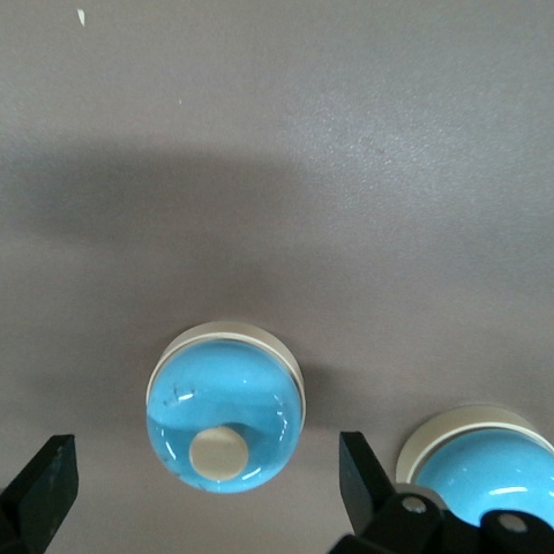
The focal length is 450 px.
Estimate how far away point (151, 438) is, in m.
0.162
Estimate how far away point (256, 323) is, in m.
0.181
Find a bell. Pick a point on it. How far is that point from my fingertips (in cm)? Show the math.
Where the fingertips would meet: at (207, 441), depth ≈ 16.4 cm
Bell: at (224, 421), depth ≈ 15.0 cm
Forward = object depth - fingertip depth = 15.0 - 16.4 = -1.4 cm
Right of the fingertips ≈ 0.7 cm
Down from the fingertips ≈ -1.2 cm
Distance = √(forward² + right² + down²) = √((-1.4)² + 0.7² + (-1.2)²) = 2.0 cm
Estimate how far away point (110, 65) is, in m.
0.162
